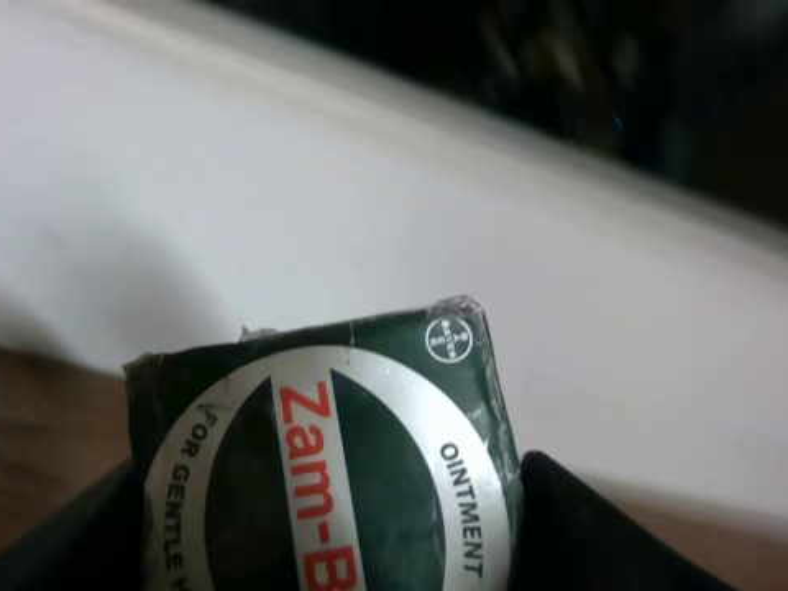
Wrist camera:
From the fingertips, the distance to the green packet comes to 0.8 inches.
